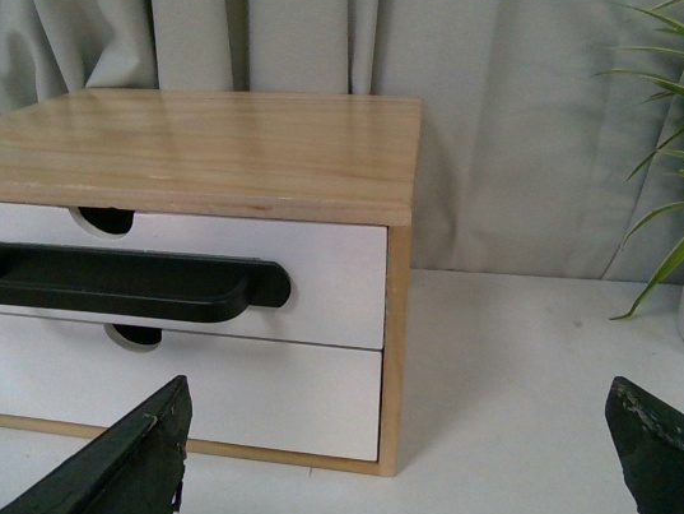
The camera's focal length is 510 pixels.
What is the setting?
White surface in front of pale curtains
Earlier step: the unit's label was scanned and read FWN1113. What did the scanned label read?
The scanned label read FWN1113.
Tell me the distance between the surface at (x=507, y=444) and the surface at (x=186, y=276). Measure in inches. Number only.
10.7
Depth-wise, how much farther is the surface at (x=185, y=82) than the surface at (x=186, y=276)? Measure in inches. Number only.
9.4
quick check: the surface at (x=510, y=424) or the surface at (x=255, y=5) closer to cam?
surface at (x=510, y=424)
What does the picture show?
A small wooden cabinet with two white drawers and a black handle, with a green plant at the right and dark gripper fingers in front.
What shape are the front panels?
Rectangular
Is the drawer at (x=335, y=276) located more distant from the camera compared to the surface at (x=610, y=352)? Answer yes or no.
No
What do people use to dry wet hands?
A towel
